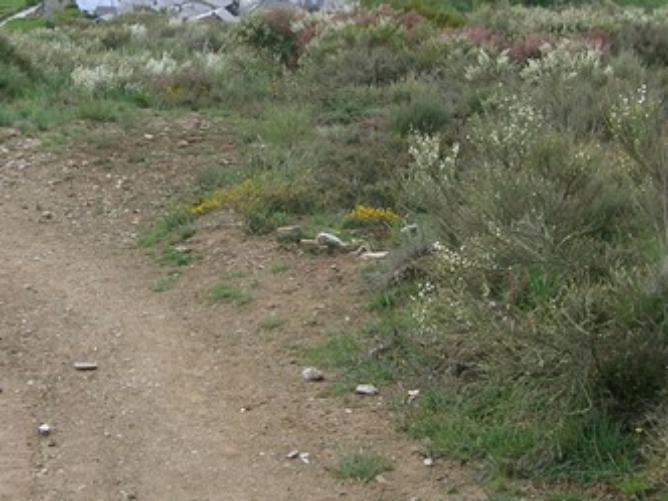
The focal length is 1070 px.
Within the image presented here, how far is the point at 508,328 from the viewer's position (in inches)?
241

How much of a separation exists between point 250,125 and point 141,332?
564 cm

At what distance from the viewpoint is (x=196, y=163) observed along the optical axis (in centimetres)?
1192

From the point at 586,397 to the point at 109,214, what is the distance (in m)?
6.14

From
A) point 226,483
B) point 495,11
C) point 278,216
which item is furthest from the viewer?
point 495,11

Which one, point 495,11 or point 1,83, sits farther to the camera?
point 495,11

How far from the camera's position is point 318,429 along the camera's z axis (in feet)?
20.9

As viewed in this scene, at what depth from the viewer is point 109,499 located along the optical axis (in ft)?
18.8

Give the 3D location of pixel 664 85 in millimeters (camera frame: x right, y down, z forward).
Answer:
(3809, -1922, 12835)

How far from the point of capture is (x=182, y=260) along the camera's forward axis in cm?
926

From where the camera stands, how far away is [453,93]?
42.3ft

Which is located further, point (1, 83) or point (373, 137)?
point (1, 83)

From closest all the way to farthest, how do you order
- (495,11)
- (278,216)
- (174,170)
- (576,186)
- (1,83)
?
(576,186) → (278,216) → (174,170) → (1,83) → (495,11)

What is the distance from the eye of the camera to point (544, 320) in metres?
6.04

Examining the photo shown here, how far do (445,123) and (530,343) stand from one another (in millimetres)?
6227

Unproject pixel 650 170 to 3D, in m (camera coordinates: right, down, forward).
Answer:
(2.05, -0.53, 7.22)

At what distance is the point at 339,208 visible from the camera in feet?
32.9

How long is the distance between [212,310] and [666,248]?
137 inches

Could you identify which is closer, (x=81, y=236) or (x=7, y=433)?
(x=7, y=433)

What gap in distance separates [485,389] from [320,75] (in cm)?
980

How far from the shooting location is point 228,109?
47.4ft

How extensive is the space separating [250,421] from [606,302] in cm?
219

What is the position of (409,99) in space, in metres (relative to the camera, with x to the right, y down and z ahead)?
(0.90, -1.82, 13.02)
